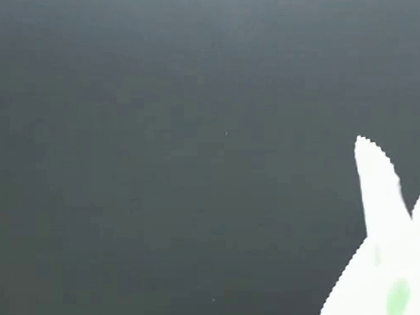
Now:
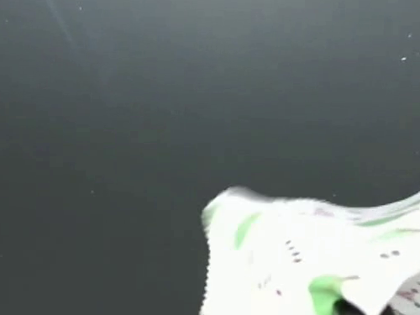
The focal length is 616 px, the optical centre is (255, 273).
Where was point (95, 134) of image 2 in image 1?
[227, 81]
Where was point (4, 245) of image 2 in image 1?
[138, 194]
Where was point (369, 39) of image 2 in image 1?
out of view
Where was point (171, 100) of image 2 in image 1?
[305, 42]
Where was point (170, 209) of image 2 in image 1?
[306, 145]
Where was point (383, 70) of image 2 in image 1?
out of view
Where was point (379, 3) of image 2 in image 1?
out of view
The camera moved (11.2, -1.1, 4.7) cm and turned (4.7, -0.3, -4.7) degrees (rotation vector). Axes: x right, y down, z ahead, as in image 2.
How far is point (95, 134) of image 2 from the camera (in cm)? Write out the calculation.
In image 1: (227, 81)
Lens distortion: small
Corrected for the turn = (227, 81) rotated by (-4.7, 0.3, 4.7) degrees = (244, 134)
Disparity in x = 244 − 95 = 149 px
Pixels from centre = 244 − 255 = -11 px
Depth = (focal length × move right − pixels from centre × move ahead) / disparity = (616 × 11.2 − (-11) × 4.7) / 149 = (6899.2 − (-51.7)) / 149 = 6950.9 / 149 = 46.7 cm
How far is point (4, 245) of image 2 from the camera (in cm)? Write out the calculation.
In image 1: (138, 194)
Lens distortion: small
Corrected for the turn = (138, 194) rotated by (-4.7, 0.3, 4.7) degrees = (147, 236)
Disparity in x = 147 − 4 = 143 px
Pixels from centre = 147 − 255 = -108 px
Depth = (focal length × move right − pixels from centre × move ahead) / disparity = (616 × 11.2 − (-108) × 4.7) / 143 = (6899.2 − (-507.6)) / 143 = 7406.8 / 143 = 51.8 cm
